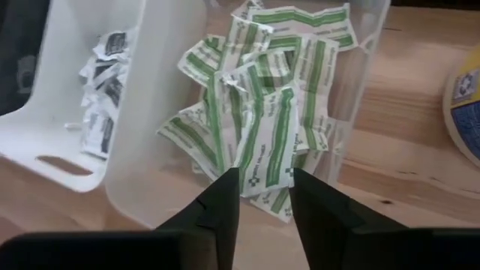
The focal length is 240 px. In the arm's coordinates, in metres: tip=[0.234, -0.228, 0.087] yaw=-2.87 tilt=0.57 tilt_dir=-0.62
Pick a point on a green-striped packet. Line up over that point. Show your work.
Green-striped packet: at (268, 142)
Where the gripper would land: (301, 165)
Error right in the image: about -0.015 m
Error up in the image: about 0.017 m
Image right, in the arm's axes = (cos(yaw), sin(yaw)) = (cos(-2.87), sin(-2.87)) = (-0.963, -0.268)
Image up, in the arm's axes = (-sin(yaw), cos(yaw)) = (0.268, -0.963)
Move = error right * image right + error up * image up = -0.015 * (-0.963, -0.268) + 0.017 * (0.268, -0.963) = (0.019, -0.012) m
Goal = tip + move = (0.234, -0.228) + (0.019, -0.012) = (0.253, -0.240) m
Length of the move = sqrt(0.019^2 + (-0.012)^2) = 0.022 m
Already lined up (within 0.02 m)? 0.022 >= 0.02, so no
